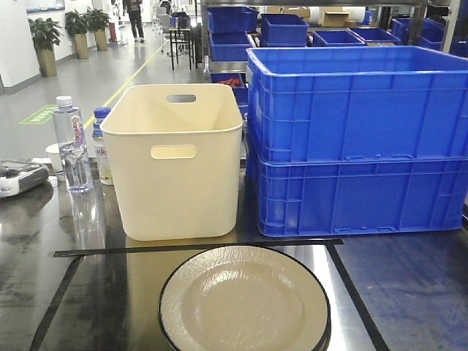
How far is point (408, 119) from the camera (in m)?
0.639
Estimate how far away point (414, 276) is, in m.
0.619
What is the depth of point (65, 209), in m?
0.829
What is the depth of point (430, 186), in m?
0.701
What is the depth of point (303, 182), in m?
0.669
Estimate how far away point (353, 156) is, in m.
0.658
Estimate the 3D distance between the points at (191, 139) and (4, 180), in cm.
50.5
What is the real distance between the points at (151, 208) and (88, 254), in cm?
15.5
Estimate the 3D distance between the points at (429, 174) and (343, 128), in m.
0.205
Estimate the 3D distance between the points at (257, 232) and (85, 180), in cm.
45.3
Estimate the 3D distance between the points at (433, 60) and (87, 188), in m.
0.861
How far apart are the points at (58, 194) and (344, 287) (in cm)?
69.8
